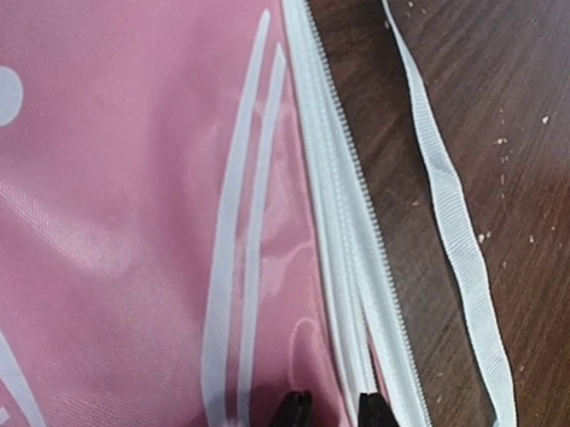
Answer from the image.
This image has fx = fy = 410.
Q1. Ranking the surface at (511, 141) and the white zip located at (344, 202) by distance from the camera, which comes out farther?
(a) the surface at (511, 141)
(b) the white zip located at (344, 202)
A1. (a) the surface at (511, 141)

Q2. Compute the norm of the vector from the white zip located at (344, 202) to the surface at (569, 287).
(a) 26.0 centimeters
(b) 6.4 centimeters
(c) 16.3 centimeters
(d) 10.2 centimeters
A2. (c) 16.3 centimeters

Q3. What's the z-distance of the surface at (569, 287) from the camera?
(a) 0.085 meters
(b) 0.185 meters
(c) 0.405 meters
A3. (b) 0.185 meters

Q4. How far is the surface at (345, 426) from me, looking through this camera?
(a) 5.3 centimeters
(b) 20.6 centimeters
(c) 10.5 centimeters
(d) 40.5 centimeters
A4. (c) 10.5 centimeters

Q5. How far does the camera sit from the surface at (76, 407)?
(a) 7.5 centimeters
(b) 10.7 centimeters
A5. (a) 7.5 centimeters

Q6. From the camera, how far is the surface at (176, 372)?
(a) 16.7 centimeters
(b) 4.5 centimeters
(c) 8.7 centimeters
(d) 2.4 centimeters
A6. (c) 8.7 centimeters

